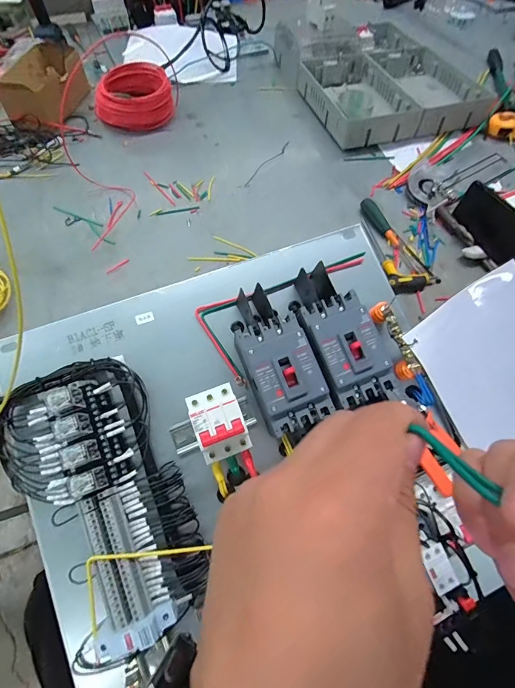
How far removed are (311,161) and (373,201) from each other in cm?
17.7

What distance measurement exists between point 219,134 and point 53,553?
0.841 metres

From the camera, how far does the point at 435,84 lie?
2.879 ft

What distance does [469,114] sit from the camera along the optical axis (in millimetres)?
772

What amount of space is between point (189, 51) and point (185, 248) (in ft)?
2.313

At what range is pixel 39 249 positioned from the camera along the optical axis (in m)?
0.623

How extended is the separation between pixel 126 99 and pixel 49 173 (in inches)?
9.11

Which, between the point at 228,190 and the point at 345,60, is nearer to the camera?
the point at 228,190

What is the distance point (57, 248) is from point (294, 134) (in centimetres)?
55.7

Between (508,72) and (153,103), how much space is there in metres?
1.027

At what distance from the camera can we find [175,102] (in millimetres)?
841

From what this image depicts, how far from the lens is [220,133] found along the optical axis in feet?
2.685

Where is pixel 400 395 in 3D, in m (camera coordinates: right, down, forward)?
(0.188, 0.067, 0.467)

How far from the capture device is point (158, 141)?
787 mm

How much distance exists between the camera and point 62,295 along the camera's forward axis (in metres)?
0.578

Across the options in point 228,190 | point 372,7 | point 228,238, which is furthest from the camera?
point 372,7

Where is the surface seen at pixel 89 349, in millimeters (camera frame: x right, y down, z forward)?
(-211, 6, 447)

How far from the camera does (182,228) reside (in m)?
0.651

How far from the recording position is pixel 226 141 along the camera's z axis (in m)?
0.798

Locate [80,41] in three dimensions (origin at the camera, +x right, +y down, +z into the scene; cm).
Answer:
(-53.5, -91.4, 107.6)

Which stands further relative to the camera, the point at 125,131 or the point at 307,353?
the point at 125,131

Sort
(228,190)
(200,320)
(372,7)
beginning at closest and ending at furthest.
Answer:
(200,320)
(228,190)
(372,7)

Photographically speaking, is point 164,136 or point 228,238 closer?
point 228,238
